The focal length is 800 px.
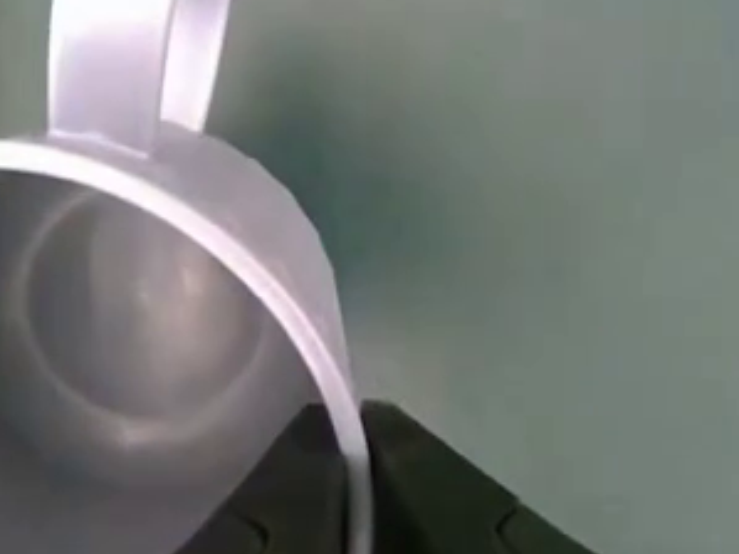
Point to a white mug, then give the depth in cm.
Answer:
(25, 354), 13.8 cm

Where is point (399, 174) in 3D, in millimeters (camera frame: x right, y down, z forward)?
(7, -26, 207)

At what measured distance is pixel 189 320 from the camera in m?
0.142

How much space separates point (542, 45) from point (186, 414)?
0.410 feet

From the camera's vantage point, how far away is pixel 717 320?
0.211m

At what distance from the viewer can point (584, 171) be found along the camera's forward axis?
20.7 centimetres

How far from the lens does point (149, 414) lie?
5.64 inches

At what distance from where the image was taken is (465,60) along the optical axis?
20.4 cm

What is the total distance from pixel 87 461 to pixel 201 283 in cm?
3.9

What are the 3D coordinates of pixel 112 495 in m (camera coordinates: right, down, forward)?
(-0.047, 0.040, 0.138)

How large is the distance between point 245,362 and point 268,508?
6.9 cm

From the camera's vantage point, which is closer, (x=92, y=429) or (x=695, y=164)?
(x=92, y=429)

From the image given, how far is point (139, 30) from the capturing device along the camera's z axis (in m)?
0.091

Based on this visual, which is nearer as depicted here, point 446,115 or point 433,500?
point 433,500

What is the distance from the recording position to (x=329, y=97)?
20.5cm

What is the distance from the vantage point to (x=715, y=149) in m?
0.206

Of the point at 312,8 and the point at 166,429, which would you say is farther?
the point at 312,8

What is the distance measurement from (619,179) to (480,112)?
3.7 cm
